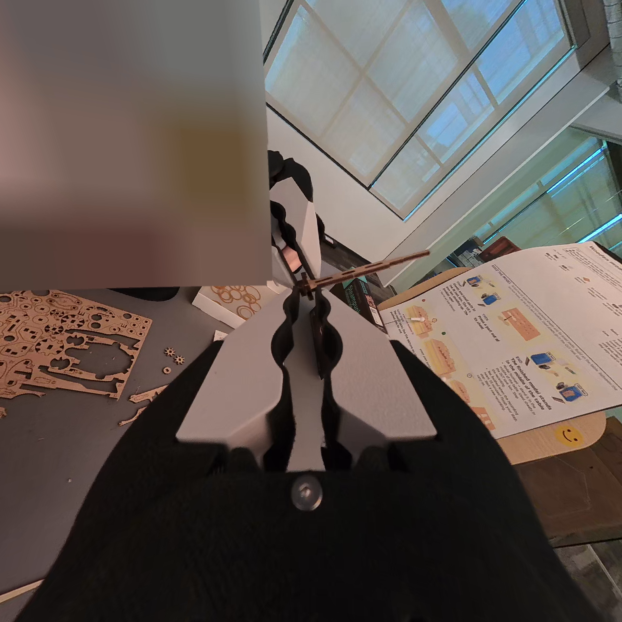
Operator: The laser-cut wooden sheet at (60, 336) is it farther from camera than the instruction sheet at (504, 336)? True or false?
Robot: false
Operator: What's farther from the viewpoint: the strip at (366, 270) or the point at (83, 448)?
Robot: the point at (83, 448)
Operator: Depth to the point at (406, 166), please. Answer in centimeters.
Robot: ~301.2 cm
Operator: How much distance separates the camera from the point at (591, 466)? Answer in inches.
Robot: ~70.8 in
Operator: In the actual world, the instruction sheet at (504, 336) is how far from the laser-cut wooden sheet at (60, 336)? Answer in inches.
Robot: ~24.4 in
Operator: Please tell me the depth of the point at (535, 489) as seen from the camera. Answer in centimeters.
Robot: ~197.7 cm
